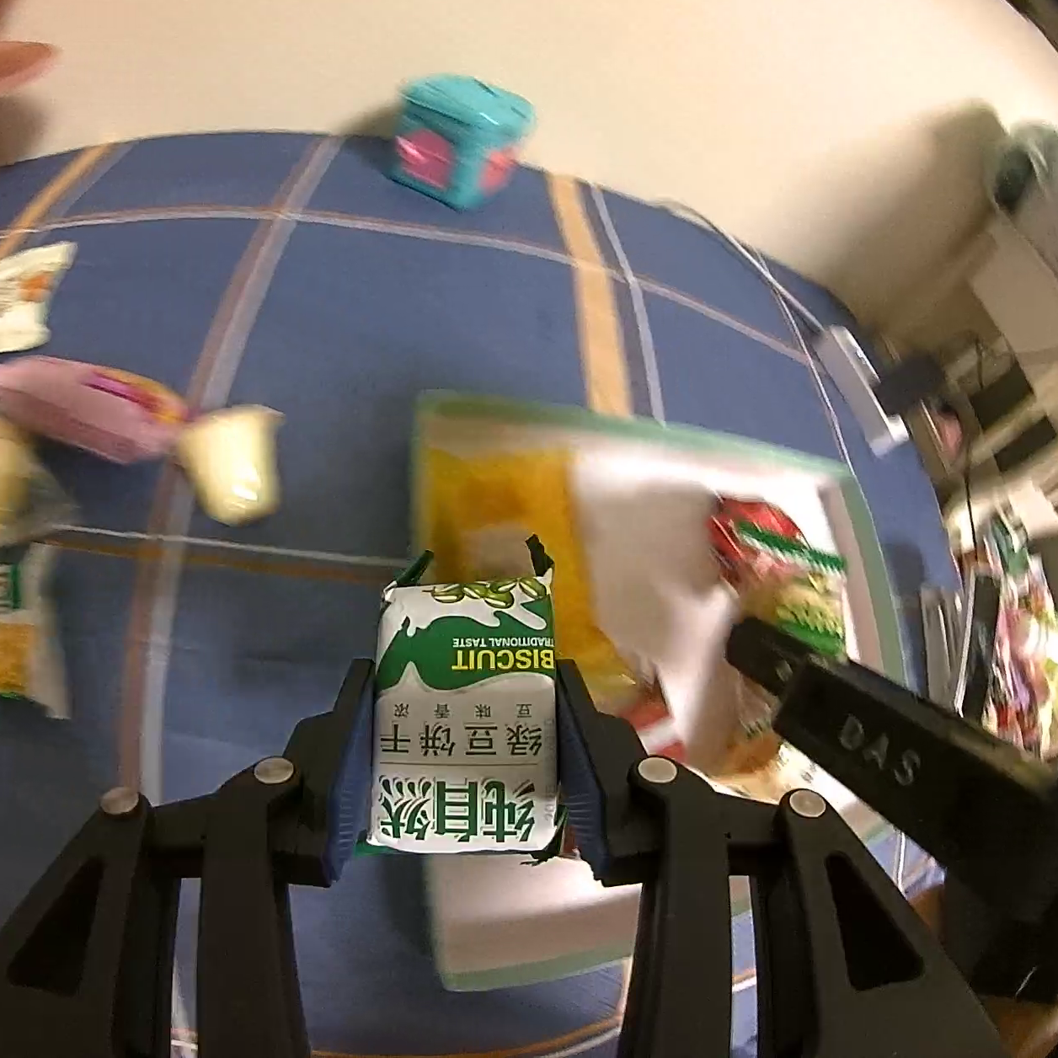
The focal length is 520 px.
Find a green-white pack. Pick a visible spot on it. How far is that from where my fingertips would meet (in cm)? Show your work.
Where the fingertips would meet: at (457, 676), depth ≈ 13.1 cm
Green-white pack: at (467, 751), depth ≈ 9.9 cm
Forward = object depth - fingertip depth = 9.9 - 13.1 = -3.2 cm
Right of the fingertips ≈ 0.2 cm
Down from the fingertips ≈ 0.8 cm
Straight-line distance = sqrt(forward^2 + right^2 + down^2) = sqrt((-3.2)^2 + 0.2^2 + 0.8^2) = 3.3 cm
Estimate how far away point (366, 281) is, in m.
0.262
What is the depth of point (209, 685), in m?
0.173
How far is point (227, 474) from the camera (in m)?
0.180
